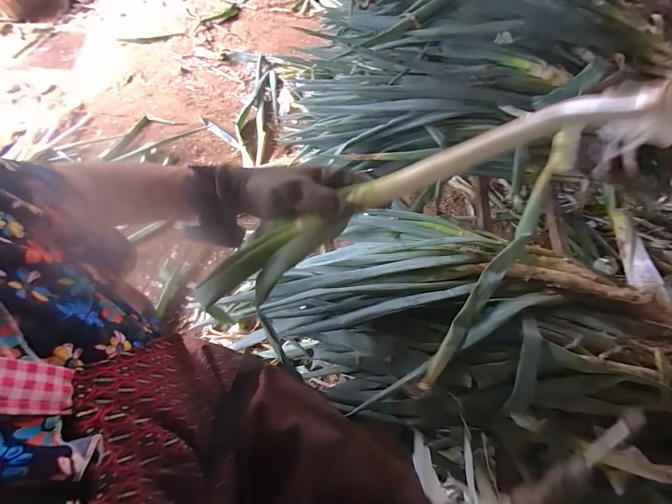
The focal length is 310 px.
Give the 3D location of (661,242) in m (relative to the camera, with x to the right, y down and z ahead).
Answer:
(1.110, -0.032, 1.047)

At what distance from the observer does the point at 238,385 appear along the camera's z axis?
0.42 metres

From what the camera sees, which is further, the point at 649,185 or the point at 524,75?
the point at 649,185

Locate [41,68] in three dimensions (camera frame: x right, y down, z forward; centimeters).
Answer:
(-132.4, -82.5, 141.9)

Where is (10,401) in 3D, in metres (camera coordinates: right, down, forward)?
(-0.158, 0.072, 0.153)

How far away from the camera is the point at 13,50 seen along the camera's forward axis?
5.015 feet

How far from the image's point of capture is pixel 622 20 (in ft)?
2.20

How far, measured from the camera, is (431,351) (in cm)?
51.1

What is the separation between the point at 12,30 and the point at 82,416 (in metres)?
2.33

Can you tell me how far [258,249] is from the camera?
0.37 metres

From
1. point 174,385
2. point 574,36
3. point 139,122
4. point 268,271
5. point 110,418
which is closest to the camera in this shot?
point 110,418

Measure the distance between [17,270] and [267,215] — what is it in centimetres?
21.6

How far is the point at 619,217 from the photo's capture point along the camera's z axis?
0.73 meters

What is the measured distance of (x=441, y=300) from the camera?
0.54m

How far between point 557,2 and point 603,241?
832mm

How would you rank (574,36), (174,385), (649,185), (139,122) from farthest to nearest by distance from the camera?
1. (139,122)
2. (649,185)
3. (574,36)
4. (174,385)

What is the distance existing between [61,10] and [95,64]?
0.47 metres

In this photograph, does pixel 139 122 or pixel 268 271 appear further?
pixel 139 122

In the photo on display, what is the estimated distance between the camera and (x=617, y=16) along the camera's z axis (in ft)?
2.20

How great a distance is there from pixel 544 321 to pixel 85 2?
249.7 cm

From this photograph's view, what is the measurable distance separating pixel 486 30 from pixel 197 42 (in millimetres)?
1503

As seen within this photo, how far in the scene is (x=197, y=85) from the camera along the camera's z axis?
1458mm

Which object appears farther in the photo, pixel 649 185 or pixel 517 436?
pixel 649 185
